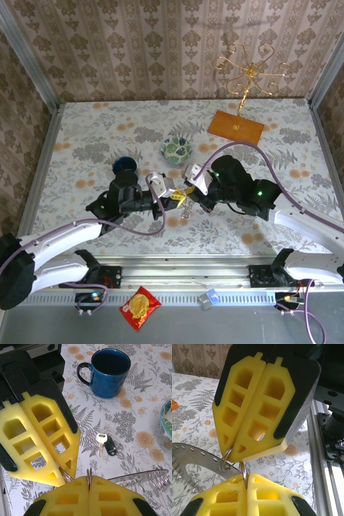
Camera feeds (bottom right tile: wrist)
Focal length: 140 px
Q1. After a 20 in push forward along its pointing axis, is the end effector still shy of the aluminium rail at 331,462?
A. No B. Yes
A1. A. No

Q2. hmm, the aluminium rail at 331,462... left of my hand or right?
A. left B. right
A2. B. right

